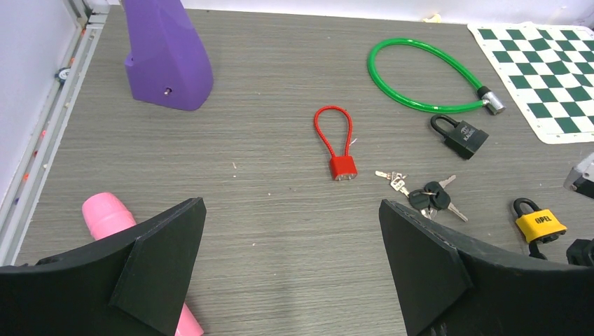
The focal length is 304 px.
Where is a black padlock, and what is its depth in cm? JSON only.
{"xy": [462, 137], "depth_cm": 48.0}
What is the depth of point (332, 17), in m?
0.642
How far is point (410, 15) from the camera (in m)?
0.678
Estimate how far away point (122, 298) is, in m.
0.079
